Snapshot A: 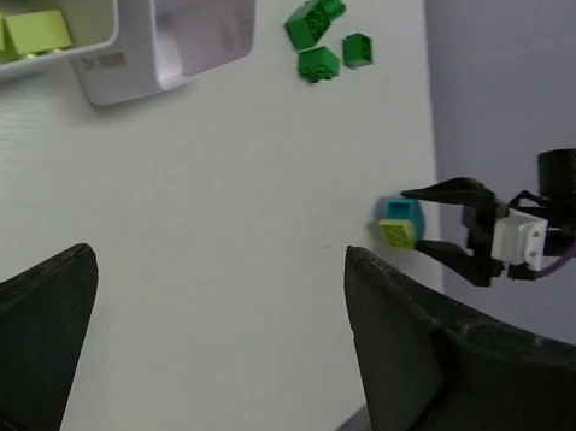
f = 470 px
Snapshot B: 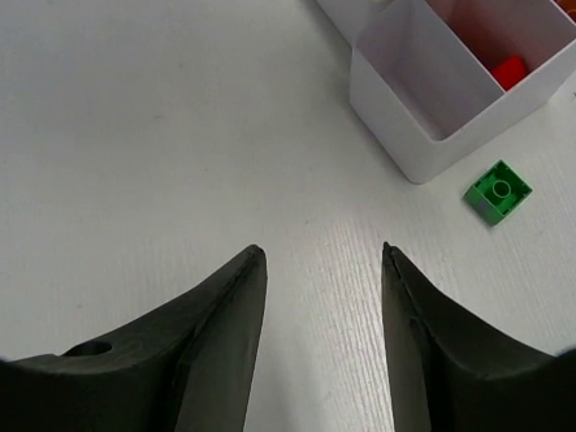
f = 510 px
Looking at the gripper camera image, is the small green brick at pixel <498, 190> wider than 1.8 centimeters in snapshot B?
yes
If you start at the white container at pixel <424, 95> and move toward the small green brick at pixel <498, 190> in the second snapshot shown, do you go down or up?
down
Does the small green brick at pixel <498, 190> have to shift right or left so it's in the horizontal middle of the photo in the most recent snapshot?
left
